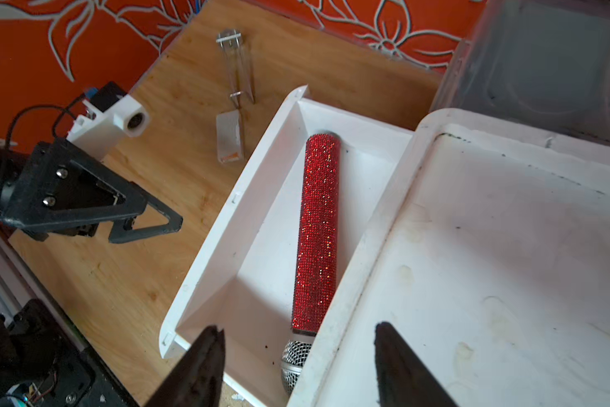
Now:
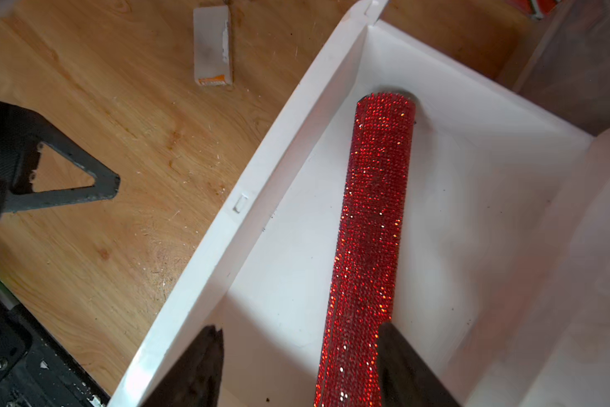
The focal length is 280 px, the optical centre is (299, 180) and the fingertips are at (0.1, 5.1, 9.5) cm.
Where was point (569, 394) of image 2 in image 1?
[410, 260]
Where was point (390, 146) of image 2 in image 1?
[325, 161]
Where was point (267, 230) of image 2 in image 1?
[260, 231]
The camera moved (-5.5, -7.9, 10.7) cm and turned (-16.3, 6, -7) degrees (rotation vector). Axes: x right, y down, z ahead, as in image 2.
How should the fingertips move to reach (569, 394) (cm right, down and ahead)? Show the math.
In image 1: (410, 260)
Lens distortion: small
With the camera's turn undone = (410, 260) rotated by (16.3, -6, 7) degrees = (368, 187)
Disparity in y = 187 - 394 = -207 px
Pixels from centre = 187 - 180 = 7 px
Depth = (focal length * move down - pixels from centre * move ahead) / disparity = (280 * (-7.9) - 7 * 10.7) / (-207) = (-2212 - 74.9) / (-207) = -2286.9 / (-207) = 11.0 cm
Right of the camera ≈ 10.7 cm
Down from the camera ≈ 7.9 cm
Offset = (right, down, depth) - fingertips = (10.7, 7.9, 11.0) - (0.1, 5.1, 9.5) = (10.6, 2.8, 1.5) cm
Between the fingers? no
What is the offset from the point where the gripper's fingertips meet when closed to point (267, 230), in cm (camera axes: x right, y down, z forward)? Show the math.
In image 1: (260, 231)
Lens distortion: small
With the camera's turn undone = (260, 231) rotated by (16.3, -6, 7) degrees = (229, 144)
Disparity in y = 144 - 230 = -86 px
Pixels from centre = 144 - 180 = -36 px
Depth = (focal length * move down - pixels from centre * move ahead) / disparity = (280 * (-7.9) - (-36) * 10.7) / (-86) = (-2212 - (-385.2)) / (-86) = -1826.8 / (-86) = 21.2 cm
Right of the camera ≈ -2.5 cm
Down from the camera ≈ 3.5 cm
Offset = (right, down, depth) - fingertips = (-2.5, 3.5, 21.2) - (0.1, 5.1, 9.5) = (-2.6, -1.6, 11.7) cm
Between the fingers? no
